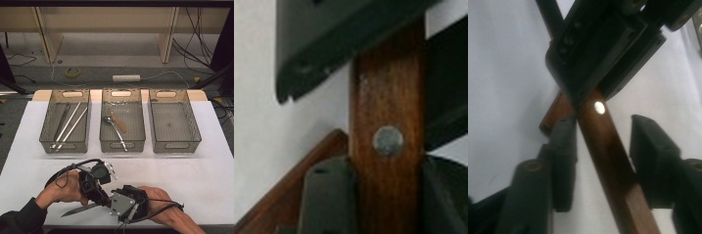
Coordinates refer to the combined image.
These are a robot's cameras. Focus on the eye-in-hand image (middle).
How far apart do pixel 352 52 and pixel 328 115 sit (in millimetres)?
62

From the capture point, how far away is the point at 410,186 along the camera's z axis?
0.09m

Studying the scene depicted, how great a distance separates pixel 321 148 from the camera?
5.59 inches

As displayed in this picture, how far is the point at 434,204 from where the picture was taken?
3.24 inches

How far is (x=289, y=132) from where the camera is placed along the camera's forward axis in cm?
14.5

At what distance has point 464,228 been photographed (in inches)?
2.72

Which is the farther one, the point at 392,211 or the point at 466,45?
the point at 466,45

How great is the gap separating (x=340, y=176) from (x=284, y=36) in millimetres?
28

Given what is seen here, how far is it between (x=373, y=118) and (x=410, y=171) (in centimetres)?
1.1

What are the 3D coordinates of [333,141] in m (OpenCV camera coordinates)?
(-0.005, 0.007, 0.142)

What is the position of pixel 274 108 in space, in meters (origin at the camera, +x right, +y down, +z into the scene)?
(-0.022, -0.002, 0.145)

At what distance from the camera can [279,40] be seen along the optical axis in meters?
0.10

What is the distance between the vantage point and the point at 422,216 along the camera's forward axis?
88 millimetres

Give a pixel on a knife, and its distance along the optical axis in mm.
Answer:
(387, 164), 88 mm

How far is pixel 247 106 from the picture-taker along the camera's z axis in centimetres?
14.3
